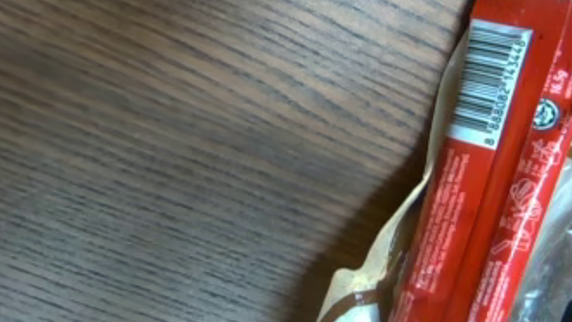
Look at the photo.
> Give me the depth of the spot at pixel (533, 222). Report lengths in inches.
5.8
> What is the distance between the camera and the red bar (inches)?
6.0
